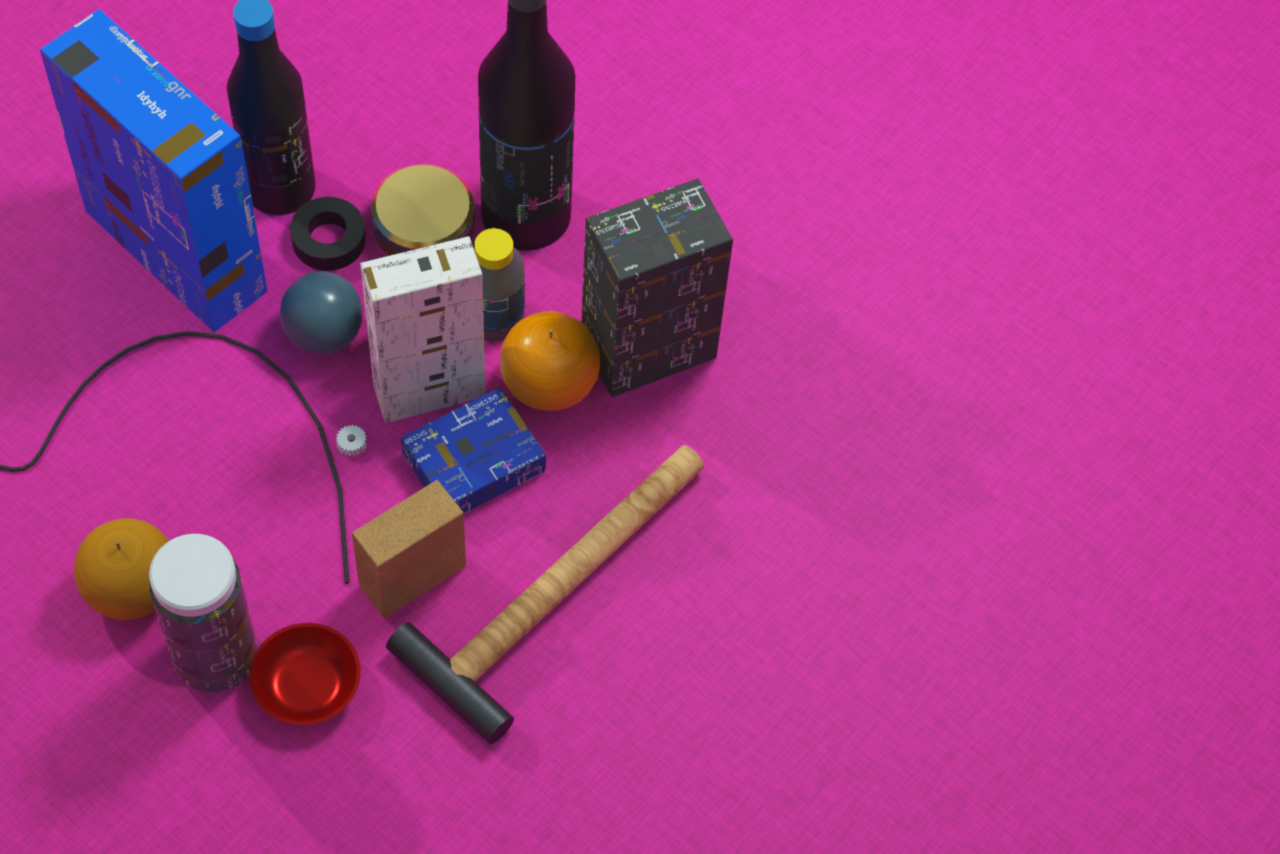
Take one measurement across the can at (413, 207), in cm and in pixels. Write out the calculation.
Physical size ≈ 8.4 cm
Edges: (372, 215), (472, 196)
Size in pixels = √((472 - 372)² + (215 - 196)²) = 102 px
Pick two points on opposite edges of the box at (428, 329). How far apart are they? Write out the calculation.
Physical size ≈ 9.1 cm
Edges: (368, 336), (483, 323)
Size in pixels = √((483 - 368)² + (336 - 323)²) = 116 px
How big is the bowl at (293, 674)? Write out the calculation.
Physical size ≈ 8.2 cm
Edges: (249, 674), (360, 674)
Size in pixels = 360 - 249 = 111 px
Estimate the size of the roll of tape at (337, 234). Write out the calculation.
Physical size ≈ 6.1 cm
Edges: (291, 234), (365, 234)
Size in pixels = 365 - 291 = 74 px
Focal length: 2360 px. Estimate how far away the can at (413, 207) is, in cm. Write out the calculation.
Depth = focal length · physical size / size in pixels = 2360 · 8.4 / 102 = 194.4 cm
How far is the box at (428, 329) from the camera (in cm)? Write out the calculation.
Depth = focal length · physical size / size in pixels = 2360 · 9.1 / 116 = 185.1 cm
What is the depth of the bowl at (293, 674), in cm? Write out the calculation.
Depth = focal length · physical size / size in pixels = 2360 · 8.2 / 111 = 174.3 cm
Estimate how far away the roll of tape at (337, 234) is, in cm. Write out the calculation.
Depth = focal length · physical size / size in pixels = 2360 · 6.1 / 74 = 194.5 cm
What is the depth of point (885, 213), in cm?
201.3
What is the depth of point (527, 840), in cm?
172.9
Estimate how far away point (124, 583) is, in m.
1.75
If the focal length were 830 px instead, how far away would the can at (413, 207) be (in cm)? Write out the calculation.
Depth = focal length · physical size / size in pixels = 830 · 8.4 / 102 = 68.4 cm
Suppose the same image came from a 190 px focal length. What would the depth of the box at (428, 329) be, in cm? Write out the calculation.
Depth = focal length · physical size / size in pixels = 190 · 9.1 / 116 = 14.9 cm
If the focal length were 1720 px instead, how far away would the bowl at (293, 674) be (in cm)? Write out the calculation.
Depth = focal length · physical size / size in pixels = 1720 · 8.2 / 111 = 127.1 cm
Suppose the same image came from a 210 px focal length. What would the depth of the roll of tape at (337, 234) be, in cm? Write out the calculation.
Depth = focal length · physical size / size in pixels = 210 · 6.1 / 74 = 17.3 cm
